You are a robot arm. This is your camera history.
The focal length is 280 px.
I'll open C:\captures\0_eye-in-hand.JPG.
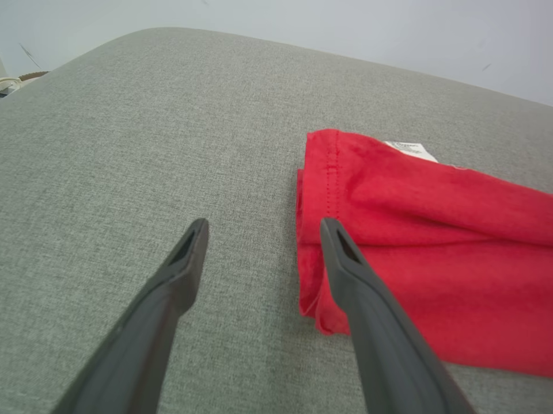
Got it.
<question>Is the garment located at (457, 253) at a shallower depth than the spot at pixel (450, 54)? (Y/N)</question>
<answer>Y.</answer>
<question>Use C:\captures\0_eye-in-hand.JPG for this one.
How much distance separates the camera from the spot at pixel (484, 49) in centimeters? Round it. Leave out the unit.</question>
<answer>52</answer>
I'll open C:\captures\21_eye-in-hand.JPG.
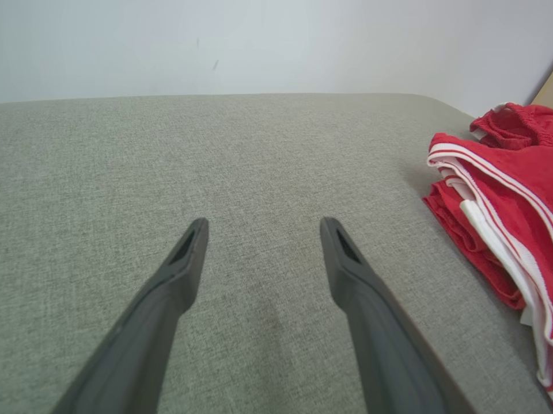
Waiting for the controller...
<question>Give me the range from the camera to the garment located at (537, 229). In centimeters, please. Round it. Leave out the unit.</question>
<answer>17</answer>
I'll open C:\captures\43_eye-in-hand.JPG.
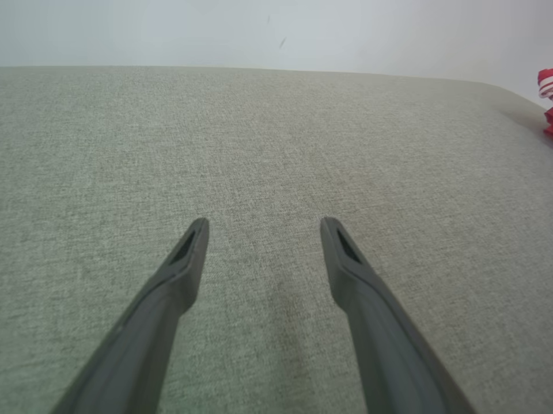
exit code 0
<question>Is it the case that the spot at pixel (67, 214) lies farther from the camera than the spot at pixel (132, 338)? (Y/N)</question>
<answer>Y.</answer>
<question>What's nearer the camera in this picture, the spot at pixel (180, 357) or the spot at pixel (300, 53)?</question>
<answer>spot at pixel (180, 357)</answer>
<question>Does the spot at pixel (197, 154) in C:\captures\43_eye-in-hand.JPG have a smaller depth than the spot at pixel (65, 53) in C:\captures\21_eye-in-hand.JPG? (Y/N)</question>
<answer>Y.</answer>
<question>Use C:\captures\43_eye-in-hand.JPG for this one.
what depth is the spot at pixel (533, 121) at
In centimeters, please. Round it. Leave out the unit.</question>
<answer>38</answer>
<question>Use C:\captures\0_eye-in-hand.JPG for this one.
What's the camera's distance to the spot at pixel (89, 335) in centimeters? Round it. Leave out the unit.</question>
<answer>12</answer>
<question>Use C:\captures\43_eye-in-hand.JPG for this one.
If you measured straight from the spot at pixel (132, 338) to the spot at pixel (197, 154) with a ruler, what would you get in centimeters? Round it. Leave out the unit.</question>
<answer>14</answer>
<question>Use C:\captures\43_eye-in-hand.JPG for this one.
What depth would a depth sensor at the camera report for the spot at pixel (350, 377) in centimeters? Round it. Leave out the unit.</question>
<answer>11</answer>
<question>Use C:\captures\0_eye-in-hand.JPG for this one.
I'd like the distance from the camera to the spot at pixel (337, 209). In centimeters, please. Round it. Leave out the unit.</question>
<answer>14</answer>
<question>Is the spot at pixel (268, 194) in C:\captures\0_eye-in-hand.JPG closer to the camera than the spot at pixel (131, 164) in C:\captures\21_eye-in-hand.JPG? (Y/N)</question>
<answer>Y.</answer>
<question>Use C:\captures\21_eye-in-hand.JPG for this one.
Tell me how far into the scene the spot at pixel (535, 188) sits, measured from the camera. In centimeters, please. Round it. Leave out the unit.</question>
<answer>18</answer>
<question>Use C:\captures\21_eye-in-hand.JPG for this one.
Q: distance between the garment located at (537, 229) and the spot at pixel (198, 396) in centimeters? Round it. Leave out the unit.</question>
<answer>21</answer>
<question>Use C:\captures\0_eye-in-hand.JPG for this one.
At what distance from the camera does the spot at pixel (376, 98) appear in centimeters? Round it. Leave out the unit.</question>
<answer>27</answer>
